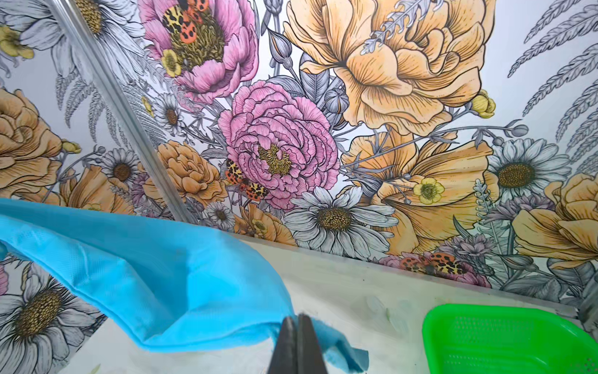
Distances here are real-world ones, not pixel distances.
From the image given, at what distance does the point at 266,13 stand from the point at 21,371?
0.98 meters

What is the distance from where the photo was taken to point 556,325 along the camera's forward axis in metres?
0.45

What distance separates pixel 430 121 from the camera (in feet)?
1.54

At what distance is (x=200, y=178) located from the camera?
864 mm

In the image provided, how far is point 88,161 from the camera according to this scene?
70.1 cm

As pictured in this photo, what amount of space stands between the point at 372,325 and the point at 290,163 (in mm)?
421

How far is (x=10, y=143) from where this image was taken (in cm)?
56.0

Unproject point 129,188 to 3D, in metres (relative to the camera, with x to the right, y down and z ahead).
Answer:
(-0.564, 0.003, 0.810)

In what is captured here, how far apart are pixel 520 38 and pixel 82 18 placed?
3.224 feet

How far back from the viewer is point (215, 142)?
0.73 m

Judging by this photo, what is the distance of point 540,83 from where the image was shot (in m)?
0.38

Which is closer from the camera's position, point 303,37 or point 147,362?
point 303,37

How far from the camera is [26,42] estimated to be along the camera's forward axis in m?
0.57

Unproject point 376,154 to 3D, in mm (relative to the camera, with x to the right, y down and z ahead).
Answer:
(173, -67, 552)

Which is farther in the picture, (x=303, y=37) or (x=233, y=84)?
(x=233, y=84)

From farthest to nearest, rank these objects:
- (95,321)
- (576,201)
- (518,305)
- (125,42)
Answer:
(95,321)
(125,42)
(518,305)
(576,201)

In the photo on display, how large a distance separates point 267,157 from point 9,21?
2.103 feet
